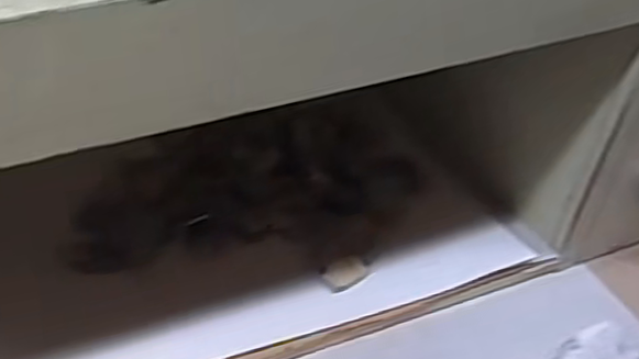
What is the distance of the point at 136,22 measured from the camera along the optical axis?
0.959 ft

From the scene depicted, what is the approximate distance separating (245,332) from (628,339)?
10.36 inches

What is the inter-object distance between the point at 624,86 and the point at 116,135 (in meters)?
0.334

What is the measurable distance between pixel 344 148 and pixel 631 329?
10.25 inches

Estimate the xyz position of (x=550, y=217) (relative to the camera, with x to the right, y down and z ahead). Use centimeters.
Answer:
(16.7, 3.0, 57.2)

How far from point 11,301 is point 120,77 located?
287mm

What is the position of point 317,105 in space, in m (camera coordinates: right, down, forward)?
(-0.005, -0.064, 0.660)

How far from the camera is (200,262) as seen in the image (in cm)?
54.5

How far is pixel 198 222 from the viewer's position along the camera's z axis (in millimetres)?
556

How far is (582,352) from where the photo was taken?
519 millimetres

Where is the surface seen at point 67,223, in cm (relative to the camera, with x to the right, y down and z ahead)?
(-19.1, 3.3, 53.9)

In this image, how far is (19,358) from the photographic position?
1.642 ft

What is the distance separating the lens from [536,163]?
56.6cm

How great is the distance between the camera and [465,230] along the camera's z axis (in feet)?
1.958

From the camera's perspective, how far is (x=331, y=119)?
0.658 meters

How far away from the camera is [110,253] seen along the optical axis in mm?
537

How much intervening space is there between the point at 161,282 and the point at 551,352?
0.278m

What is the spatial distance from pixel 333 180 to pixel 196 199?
0.113 meters
